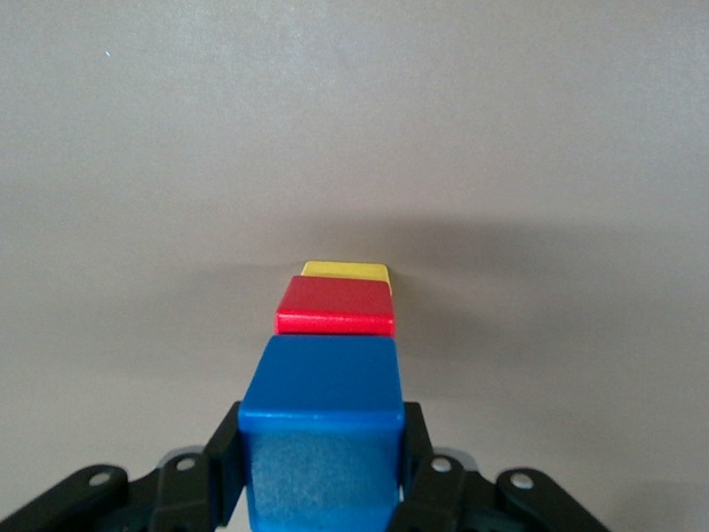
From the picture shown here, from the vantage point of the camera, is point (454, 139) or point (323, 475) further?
point (454, 139)

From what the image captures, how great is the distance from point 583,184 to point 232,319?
229 mm

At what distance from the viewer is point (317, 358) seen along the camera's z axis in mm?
156

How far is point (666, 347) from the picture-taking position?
0.941ft

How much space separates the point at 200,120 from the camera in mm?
249

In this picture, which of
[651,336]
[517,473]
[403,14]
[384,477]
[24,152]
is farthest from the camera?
[651,336]

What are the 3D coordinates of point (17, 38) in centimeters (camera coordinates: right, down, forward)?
(-18.1, -12.3, 23.9)

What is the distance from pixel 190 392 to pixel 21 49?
22.2 cm

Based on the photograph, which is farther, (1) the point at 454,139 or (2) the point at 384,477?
(1) the point at 454,139

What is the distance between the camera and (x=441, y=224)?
0.265 metres

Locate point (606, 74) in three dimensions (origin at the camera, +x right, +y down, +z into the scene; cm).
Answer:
(13.9, -10.5, 24.0)

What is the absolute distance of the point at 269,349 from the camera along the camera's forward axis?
0.529 ft

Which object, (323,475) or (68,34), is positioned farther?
(68,34)

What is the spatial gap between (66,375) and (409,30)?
305 millimetres

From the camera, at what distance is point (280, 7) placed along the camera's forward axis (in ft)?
0.763

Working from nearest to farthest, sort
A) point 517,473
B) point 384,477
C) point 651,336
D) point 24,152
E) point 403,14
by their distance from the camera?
1. point 517,473
2. point 384,477
3. point 403,14
4. point 24,152
5. point 651,336

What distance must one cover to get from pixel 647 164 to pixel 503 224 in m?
0.089

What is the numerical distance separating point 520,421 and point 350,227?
180 mm

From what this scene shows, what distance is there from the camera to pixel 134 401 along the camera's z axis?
301mm

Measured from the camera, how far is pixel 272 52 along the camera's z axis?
9.40 inches

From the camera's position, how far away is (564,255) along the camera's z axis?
27.0 cm

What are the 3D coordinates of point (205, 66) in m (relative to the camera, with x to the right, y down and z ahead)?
(-0.082, -0.109, 0.241)

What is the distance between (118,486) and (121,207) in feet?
0.648
